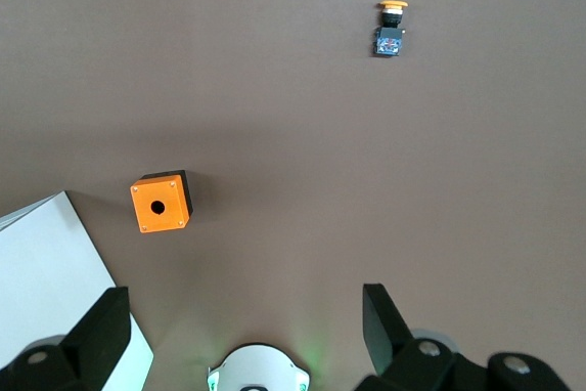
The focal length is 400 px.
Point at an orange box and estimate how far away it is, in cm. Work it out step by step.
Position in the image: (162, 197)
Endpoints: (156, 174), (167, 229)
Size in the image = √((167 - 156)² + (229 - 174)²) = 56 px
Physical size ≈ 8.9 cm
Depth = focal length × physical size / size in the image = 400 × 8.9 / 56 = 63.6 cm
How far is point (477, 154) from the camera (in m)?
0.640
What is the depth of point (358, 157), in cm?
64.5
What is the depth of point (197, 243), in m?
0.685
